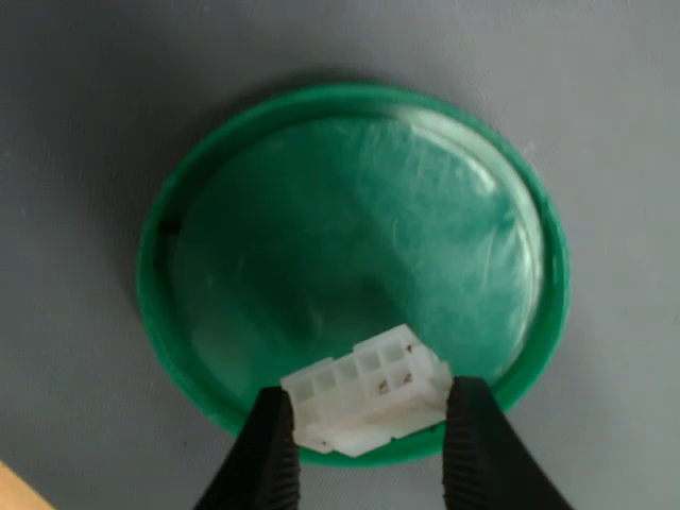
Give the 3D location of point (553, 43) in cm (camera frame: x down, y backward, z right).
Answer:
(-3.7, -11.5, 3.8)

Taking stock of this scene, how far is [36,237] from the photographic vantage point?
13.3 cm

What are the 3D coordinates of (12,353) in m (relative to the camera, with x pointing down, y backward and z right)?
(0.022, -0.146, -0.073)

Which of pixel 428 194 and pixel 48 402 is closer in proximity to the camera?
pixel 428 194

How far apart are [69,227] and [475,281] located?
3.27 inches

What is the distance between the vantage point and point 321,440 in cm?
11.8

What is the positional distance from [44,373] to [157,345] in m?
0.032

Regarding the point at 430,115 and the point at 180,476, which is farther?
the point at 180,476

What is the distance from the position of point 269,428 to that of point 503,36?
0.078 metres

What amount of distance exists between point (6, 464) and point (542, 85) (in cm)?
15.2

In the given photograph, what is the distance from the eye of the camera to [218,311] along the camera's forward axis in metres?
0.135

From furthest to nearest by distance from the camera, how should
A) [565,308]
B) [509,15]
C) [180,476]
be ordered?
[180,476] > [565,308] > [509,15]

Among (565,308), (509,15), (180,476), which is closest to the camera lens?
(509,15)

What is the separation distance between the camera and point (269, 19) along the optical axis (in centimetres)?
11.4

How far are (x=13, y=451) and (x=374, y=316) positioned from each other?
97 mm

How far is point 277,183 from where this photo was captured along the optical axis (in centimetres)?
12.3

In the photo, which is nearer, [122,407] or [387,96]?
[387,96]

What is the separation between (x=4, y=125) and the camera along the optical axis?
12.2cm

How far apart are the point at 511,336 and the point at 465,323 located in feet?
0.035

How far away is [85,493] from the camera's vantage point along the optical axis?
16.5 cm

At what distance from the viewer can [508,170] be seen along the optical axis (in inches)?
4.81

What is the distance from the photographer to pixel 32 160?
4.93 inches

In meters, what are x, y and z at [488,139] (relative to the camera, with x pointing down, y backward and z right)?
(-0.021, -0.119, 0.027)
